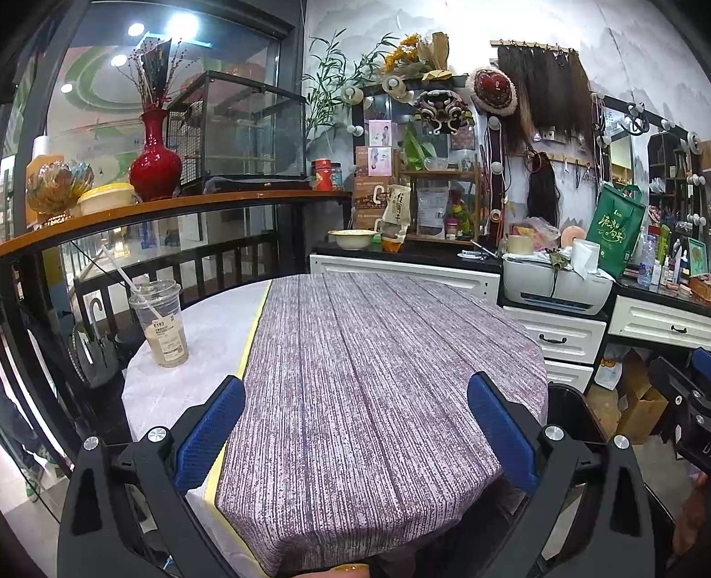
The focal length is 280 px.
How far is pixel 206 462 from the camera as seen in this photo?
68 millimetres

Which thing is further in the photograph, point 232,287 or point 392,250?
point 232,287

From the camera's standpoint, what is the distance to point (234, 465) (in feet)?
0.678

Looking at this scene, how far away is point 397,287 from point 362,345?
1.063 feet

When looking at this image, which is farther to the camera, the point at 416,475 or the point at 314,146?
the point at 314,146

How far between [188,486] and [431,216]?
118.0cm

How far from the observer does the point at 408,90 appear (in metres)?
1.101

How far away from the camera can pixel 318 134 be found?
1.465 m

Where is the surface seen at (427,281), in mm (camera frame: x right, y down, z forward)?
(207, -22, 784)

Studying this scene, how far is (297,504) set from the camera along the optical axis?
0.174m

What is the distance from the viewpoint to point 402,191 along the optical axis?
97.1 centimetres

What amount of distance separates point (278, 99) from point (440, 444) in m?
1.523

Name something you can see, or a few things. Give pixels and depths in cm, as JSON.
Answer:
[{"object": "round bench", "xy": [378, 356], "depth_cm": 41.2}]

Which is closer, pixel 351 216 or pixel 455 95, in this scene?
pixel 455 95

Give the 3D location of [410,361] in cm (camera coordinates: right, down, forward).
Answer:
(8.2, 10.7, 39.5)

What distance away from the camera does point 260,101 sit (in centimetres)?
110.7

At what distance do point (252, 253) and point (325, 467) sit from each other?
161.2 cm

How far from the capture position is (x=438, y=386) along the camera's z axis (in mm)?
333
